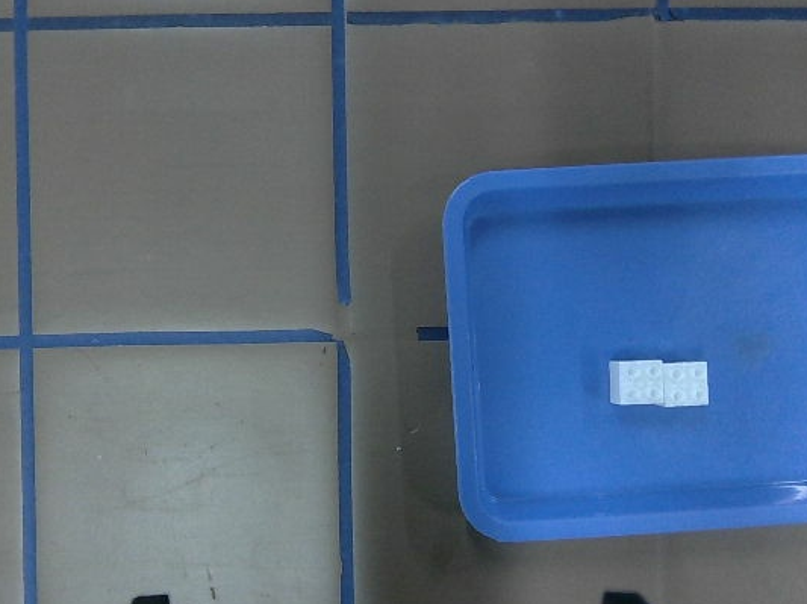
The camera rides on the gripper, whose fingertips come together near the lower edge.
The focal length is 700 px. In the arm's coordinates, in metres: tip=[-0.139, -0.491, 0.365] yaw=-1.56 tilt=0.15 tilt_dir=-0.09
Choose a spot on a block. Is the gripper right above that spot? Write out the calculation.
Block: pixel (636, 380)
Spot straight below the gripper: (350, 442)
Gap right in the image: about 0.210 m
Gap up in the image: about 0.043 m
Image right, in the arm's axes = (cos(yaw), sin(yaw)) = (cos(-1.56), sin(-1.56)) = (0.011, -1.000)
Image up, in the arm's axes = (-sin(yaw), cos(yaw)) = (1.000, 0.011)
Move = gap right * image right + gap up * image up = 0.210 * (0.011, -1.000) + 0.043 * (1.000, 0.011) = (0.045, -0.210) m
Target = tip + move = (-0.139, -0.491) + (0.045, -0.210) = (-0.094, -0.701) m
Length of the move = sqrt(0.045^2 + (-0.210)^2) = 0.215 m
Lined up (within 0.02 m)? 0.215 >= 0.02, so no
